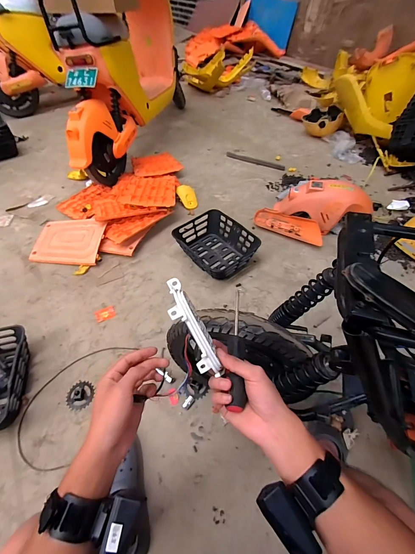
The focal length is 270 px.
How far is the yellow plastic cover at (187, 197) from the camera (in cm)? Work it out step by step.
Edge pixels: (181, 184), (194, 209)
Actual size ≈ 15.3 cm
Size in the image = √((194 - 181)² + (209 - 184)²) = 28 px
Distance from the camera = focal length · actual size / size in the image = 270 · 15.3 / 28 = 147.5 cm
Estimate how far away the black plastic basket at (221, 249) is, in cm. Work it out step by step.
Edge pixels: (188, 221), (246, 266)
Actual size ≈ 32.9 cm
Size in the image = √((246 - 188)² + (266 - 221)²) = 73 px
Distance from the camera = focal length · actual size / size in the image = 270 · 32.9 / 73 = 121.7 cm
